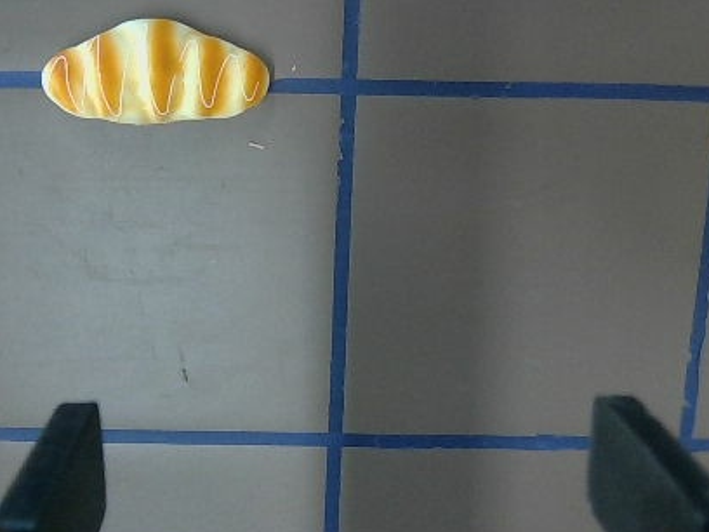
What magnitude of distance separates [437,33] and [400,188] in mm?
99

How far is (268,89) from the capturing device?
503 mm

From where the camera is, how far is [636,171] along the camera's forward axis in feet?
1.757

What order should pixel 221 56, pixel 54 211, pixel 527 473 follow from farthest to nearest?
pixel 527 473
pixel 54 211
pixel 221 56

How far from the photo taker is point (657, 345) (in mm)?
566

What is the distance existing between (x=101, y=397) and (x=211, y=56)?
0.241 metres

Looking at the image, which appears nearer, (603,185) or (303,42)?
(303,42)

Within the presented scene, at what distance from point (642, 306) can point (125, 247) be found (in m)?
0.343

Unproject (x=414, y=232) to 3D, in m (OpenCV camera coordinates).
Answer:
(0.039, -0.022, 0.534)

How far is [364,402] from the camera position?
559 mm

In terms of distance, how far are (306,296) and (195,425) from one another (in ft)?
0.386

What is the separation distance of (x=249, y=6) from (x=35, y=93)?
0.145m

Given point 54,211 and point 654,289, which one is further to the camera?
point 654,289

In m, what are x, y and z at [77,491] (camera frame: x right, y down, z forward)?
(-0.043, 0.035, 0.125)

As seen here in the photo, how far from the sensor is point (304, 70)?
0.503m

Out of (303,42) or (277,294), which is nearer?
(303,42)

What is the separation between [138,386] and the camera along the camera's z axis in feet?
1.784

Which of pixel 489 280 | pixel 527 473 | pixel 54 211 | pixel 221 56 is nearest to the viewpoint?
pixel 221 56

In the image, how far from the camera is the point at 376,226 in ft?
1.741

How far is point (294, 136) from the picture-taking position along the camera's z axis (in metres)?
0.512

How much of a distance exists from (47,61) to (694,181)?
41.8 cm

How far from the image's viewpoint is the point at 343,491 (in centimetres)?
57.4

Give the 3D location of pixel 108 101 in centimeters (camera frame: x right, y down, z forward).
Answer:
(-14.6, -9.7, 46.8)
